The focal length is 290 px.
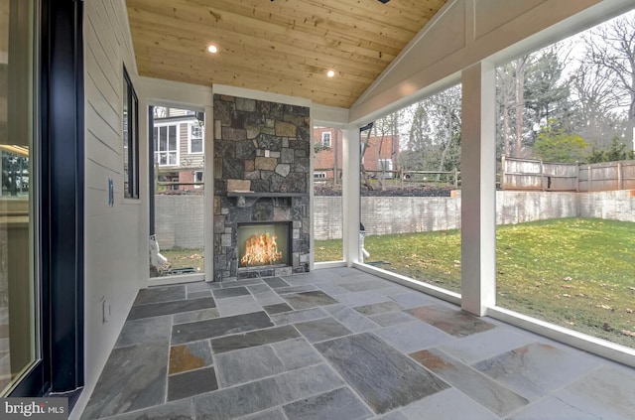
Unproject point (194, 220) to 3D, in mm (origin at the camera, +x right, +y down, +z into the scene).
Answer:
(-1767, 157, 4234)

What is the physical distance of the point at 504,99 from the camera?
2.96 m

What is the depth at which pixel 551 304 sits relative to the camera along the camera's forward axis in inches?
103

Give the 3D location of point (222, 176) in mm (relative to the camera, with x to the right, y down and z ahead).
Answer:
(-1344, -478, 4164)

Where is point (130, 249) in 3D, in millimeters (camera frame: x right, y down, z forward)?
(-1935, 411, 3037)

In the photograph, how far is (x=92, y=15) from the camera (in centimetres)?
179

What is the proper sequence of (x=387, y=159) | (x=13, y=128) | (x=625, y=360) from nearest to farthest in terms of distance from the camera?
(x=13, y=128)
(x=625, y=360)
(x=387, y=159)

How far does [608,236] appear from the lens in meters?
2.33

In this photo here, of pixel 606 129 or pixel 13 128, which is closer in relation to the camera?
pixel 13 128

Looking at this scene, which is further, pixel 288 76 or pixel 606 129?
pixel 288 76

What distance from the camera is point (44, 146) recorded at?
4.75 feet

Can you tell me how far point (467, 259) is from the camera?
3.04m

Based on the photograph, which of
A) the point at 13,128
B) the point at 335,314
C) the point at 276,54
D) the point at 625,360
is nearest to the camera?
the point at 13,128

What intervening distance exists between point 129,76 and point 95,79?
5.28ft

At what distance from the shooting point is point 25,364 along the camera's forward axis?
130cm

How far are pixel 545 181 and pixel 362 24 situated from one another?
2562mm

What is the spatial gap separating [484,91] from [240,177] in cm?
316

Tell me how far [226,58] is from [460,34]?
105 inches

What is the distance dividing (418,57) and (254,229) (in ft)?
10.6

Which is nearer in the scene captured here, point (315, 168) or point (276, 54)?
point (276, 54)

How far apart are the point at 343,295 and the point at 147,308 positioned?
219 centimetres

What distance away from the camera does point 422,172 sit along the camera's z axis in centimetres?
405

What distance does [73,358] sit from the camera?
5.12ft
